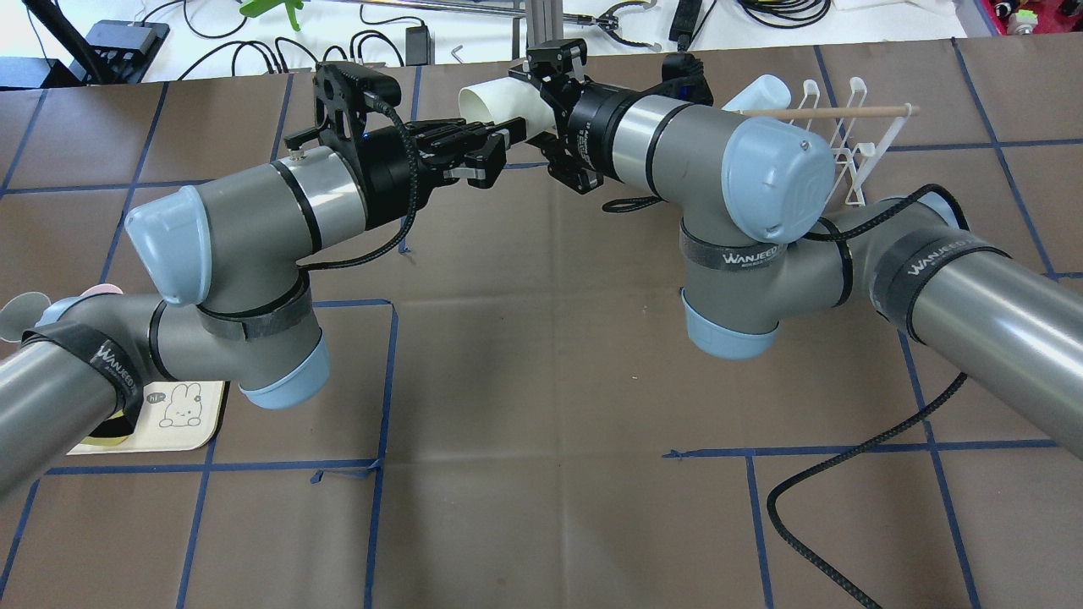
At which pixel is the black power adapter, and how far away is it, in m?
(420, 41), 1.217 m
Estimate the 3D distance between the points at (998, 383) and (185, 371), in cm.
57.0
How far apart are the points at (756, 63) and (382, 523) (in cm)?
96.4
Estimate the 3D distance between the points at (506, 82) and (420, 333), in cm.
41.8
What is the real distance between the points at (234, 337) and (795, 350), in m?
0.70
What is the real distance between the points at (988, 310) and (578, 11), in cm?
109.2
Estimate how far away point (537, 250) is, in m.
0.92
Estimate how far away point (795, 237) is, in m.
0.40
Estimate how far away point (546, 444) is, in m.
0.80
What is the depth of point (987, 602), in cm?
69.6
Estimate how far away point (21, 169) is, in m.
1.04
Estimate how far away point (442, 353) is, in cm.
85.7
